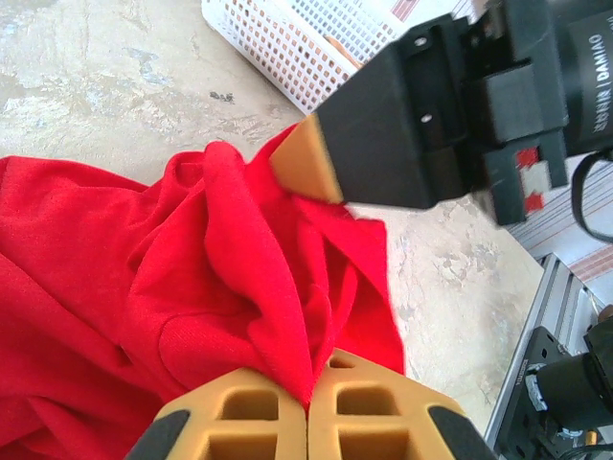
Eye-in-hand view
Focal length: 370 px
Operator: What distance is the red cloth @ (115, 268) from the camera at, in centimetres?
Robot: 20.0 centimetres
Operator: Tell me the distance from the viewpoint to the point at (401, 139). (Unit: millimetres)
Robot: 131 millimetres
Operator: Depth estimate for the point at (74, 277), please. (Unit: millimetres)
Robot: 191 millimetres
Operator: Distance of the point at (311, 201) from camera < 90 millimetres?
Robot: no
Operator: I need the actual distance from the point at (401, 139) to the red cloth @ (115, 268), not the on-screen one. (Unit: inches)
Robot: 6.3 inches
